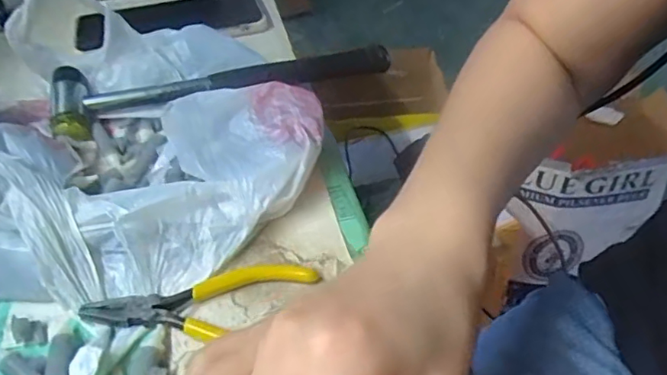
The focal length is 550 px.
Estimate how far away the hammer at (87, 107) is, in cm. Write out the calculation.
Edges: (50, 94), (386, 71)
Physical size across the view ≈ 23.5 cm
Size in the image = √((386 − 50)² + (94 − 71)²) = 337 px
Distance = focal length × physical size / size in the image = 550 × 23.5 / 337 = 38.4 cm
